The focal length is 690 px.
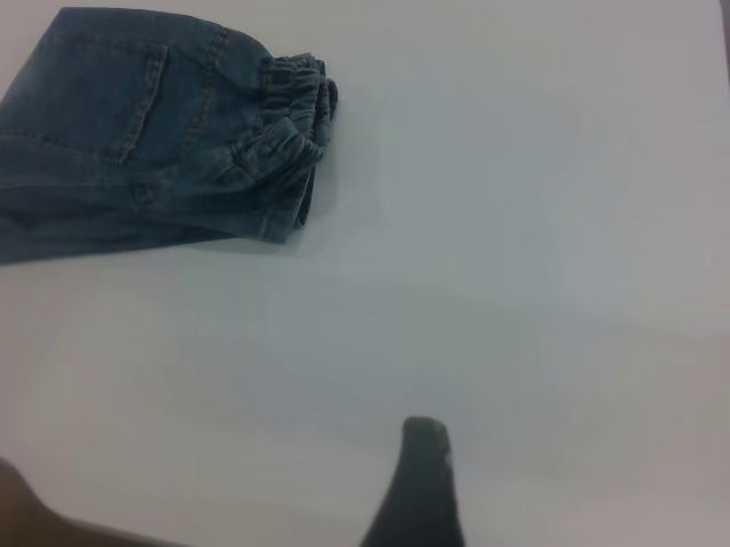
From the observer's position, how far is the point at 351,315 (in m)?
0.47

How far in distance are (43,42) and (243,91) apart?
189 millimetres

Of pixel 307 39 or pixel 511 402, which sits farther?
pixel 307 39

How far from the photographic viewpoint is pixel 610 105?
58.6 cm

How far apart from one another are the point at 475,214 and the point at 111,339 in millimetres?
273

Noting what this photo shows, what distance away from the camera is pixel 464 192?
535 mm

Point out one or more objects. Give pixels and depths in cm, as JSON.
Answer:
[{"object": "pants", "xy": [126, 136], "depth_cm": 52.0}]

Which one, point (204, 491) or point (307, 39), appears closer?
point (204, 491)

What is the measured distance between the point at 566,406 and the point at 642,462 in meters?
0.05

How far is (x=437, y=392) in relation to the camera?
0.44 m

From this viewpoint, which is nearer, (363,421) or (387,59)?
(363,421)

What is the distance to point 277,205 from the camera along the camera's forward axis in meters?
0.47

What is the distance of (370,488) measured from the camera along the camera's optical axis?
1.342 feet

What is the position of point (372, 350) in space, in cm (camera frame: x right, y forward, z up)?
(0.9, 45.9, -4.7)

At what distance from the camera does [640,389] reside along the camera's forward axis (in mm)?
445

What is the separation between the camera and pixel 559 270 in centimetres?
49.5

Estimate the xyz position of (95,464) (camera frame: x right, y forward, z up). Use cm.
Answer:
(-15.4, 40.9, -10.8)

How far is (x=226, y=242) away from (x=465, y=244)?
0.571 feet
